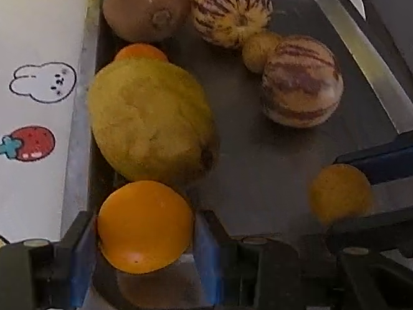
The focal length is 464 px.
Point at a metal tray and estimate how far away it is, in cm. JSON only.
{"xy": [377, 115], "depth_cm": 25.6}
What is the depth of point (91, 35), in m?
0.292
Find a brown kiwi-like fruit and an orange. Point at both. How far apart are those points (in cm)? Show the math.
Brown kiwi-like fruit: pixel (147, 3), depth ≈ 27.9 cm
Orange: pixel (145, 226), depth ≈ 15.0 cm
Offset across the image ≈ 10.4 cm
Depth offset = 27.9 - 15.0 = 12.9 cm
Distance = √(offset across the image² + depth offset²) = √(10.4² + 12.9²) = 16.6 cm
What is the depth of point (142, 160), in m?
0.184
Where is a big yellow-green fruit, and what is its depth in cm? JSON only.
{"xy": [150, 120], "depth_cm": 18.4}
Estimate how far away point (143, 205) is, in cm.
15.3
